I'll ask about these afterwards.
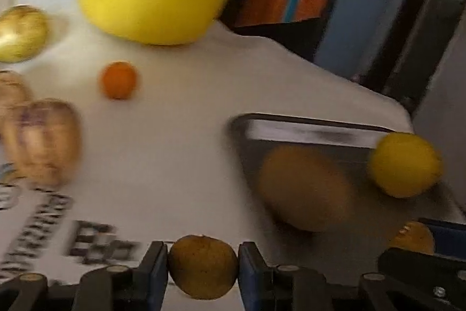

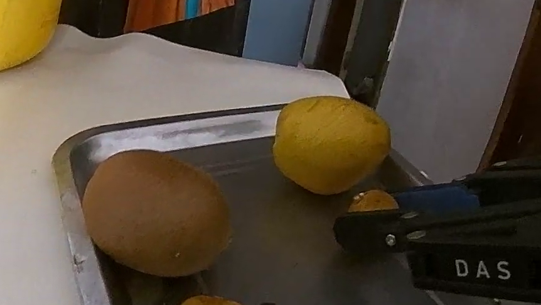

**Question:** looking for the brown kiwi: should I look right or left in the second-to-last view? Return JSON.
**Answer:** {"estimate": "right"}

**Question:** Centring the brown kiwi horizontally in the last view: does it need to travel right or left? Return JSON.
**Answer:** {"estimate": "right"}

